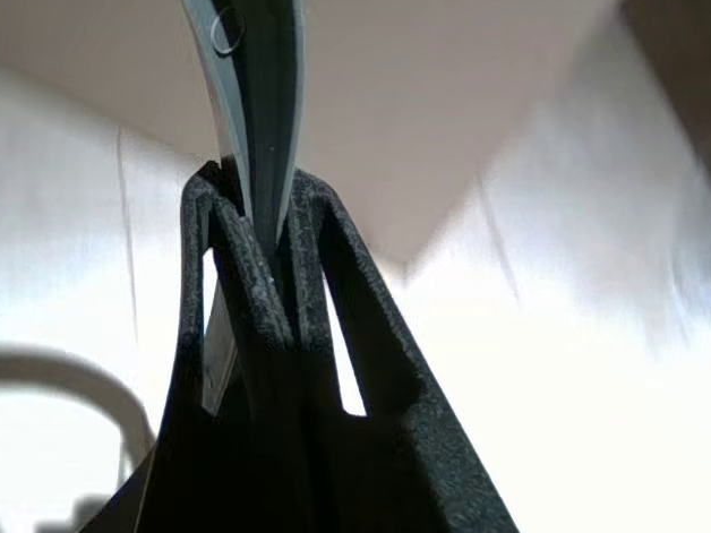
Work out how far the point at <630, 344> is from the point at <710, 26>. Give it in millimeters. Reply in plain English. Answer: The direct distance between the point at <630, 344> and the point at <710, 26> works out to 394 millimetres.
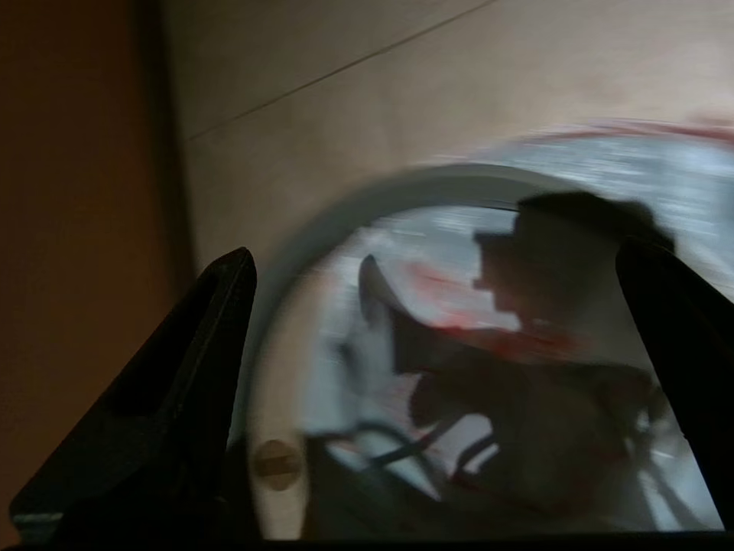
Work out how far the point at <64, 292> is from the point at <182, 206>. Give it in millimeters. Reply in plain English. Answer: The direct distance between the point at <64, 292> and the point at <182, 206> works out to 225 millimetres.
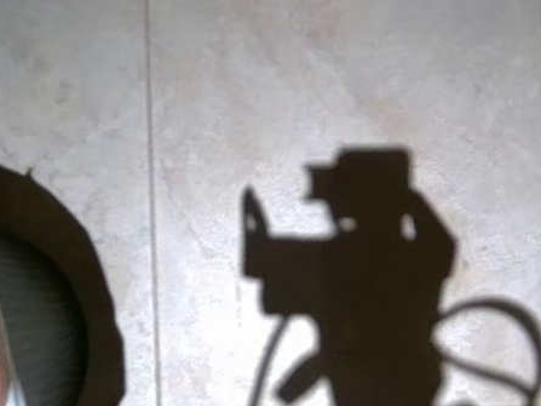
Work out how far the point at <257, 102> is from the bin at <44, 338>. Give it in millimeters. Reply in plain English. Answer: The direct distance between the point at <257, 102> and the bin at <44, 338> works out to 249 millimetres.
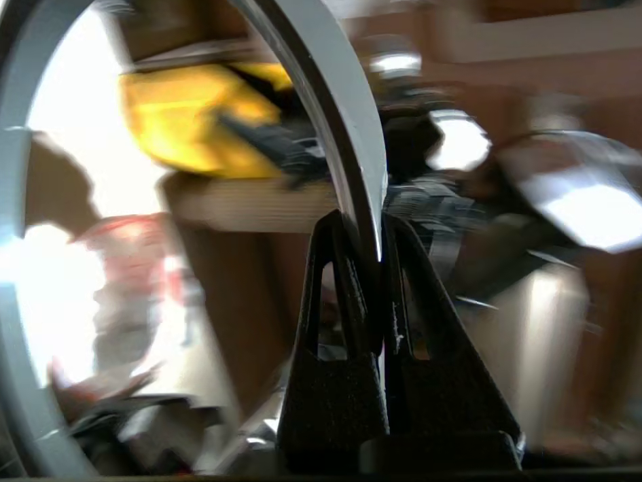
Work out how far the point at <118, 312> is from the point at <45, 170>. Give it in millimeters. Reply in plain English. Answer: The direct distance between the point at <118, 312> and the point at <45, 170> works out to 273 millimetres.
